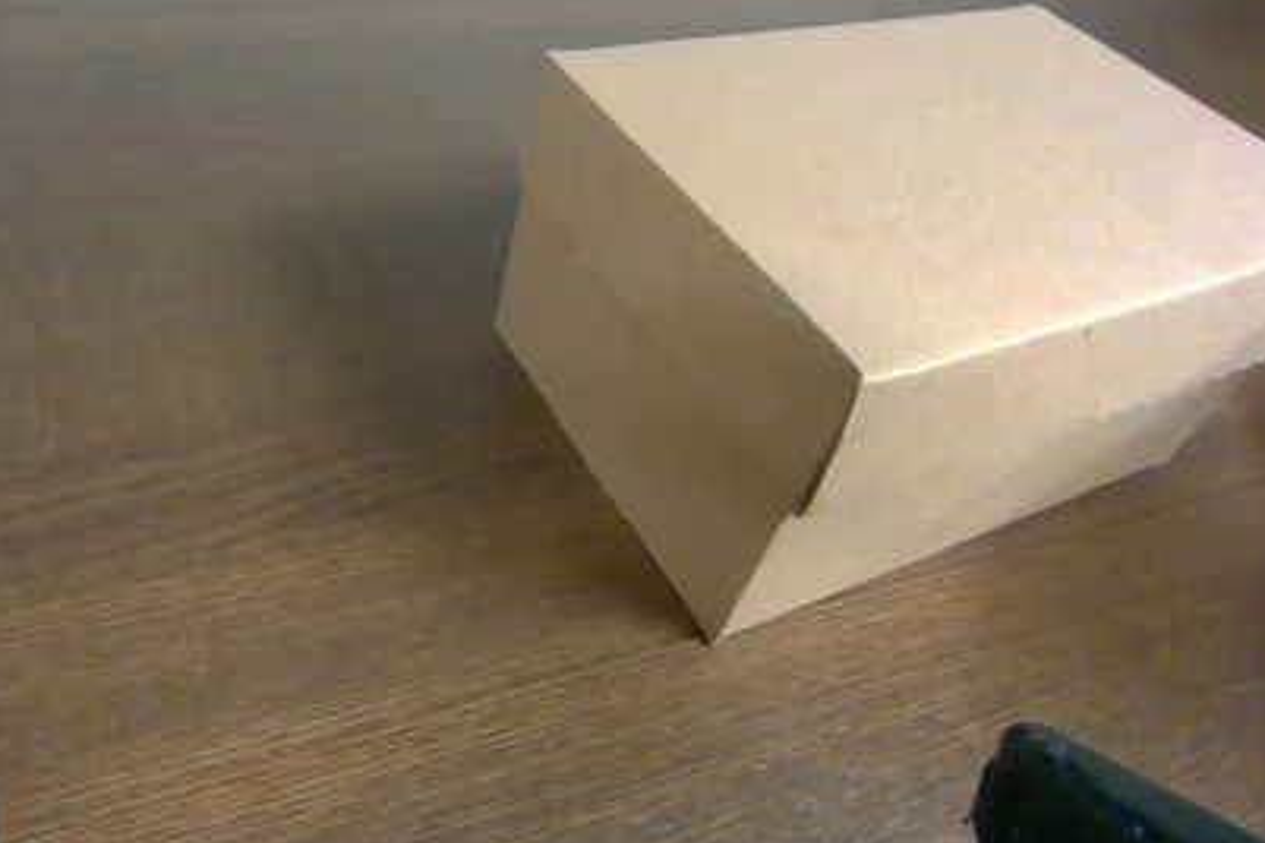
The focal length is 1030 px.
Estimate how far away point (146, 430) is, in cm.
29.5
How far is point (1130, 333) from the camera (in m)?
0.236
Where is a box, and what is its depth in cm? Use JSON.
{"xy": [913, 257], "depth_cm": 22.7}
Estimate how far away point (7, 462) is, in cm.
27.9
